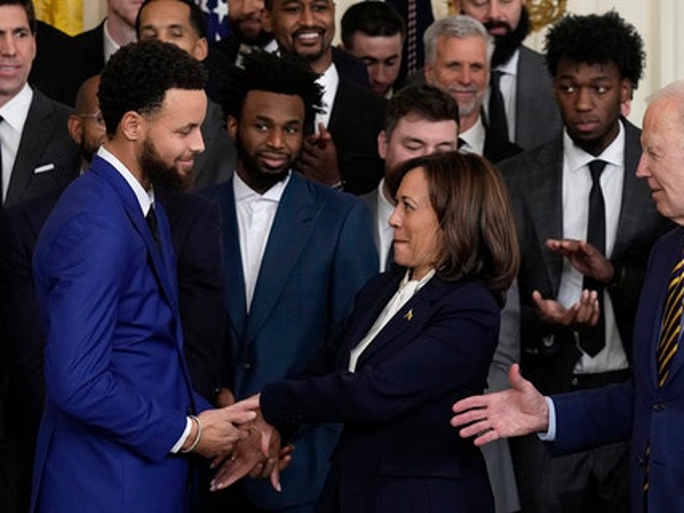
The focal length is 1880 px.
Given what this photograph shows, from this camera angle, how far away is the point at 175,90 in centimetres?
434

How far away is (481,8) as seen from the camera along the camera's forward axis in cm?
738

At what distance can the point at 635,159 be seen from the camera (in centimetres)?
607

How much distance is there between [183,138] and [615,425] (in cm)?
128

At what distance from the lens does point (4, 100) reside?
6.42 m

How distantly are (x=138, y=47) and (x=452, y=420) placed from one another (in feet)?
3.73

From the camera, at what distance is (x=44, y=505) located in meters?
4.37

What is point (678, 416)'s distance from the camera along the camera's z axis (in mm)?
4323

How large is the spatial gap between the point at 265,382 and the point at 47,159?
1.22 meters

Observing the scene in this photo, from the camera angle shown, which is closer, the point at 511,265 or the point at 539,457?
the point at 511,265

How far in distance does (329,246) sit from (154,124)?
4.62 feet

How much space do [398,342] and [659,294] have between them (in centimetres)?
63

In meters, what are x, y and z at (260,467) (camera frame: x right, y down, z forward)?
(-0.21, 0.54, 4.85)

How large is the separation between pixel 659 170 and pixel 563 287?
163cm

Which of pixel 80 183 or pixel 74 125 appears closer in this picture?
pixel 80 183

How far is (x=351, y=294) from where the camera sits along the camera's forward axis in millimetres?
5622

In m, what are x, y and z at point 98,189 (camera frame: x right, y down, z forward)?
(-0.55, -0.15, 4.26)

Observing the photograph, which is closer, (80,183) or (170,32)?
(80,183)

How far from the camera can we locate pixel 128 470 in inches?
170

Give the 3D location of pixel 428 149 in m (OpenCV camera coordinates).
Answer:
(0.27, -0.34, 5.96)

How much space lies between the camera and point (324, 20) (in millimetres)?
7148
